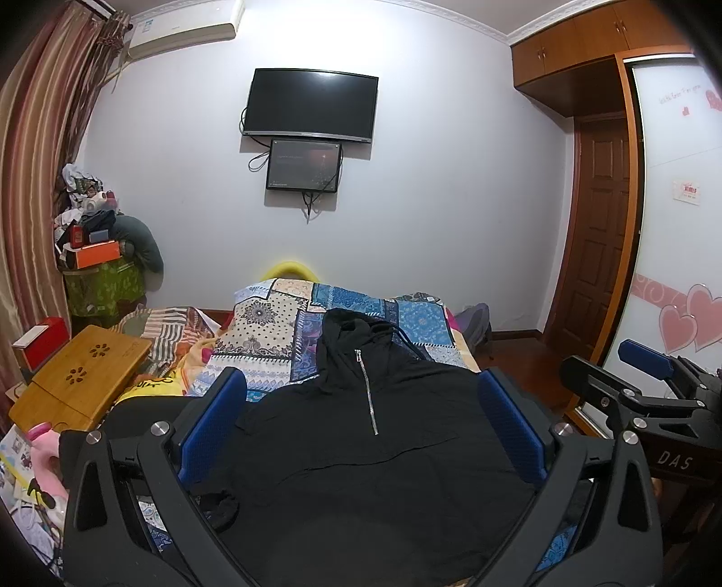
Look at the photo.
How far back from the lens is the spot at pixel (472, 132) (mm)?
1526

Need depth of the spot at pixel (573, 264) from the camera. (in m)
1.756

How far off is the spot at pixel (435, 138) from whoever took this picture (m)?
1.508

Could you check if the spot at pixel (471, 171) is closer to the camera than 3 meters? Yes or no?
yes

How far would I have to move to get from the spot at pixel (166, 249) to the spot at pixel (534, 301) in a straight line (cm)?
283.4

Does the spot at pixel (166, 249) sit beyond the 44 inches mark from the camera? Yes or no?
yes

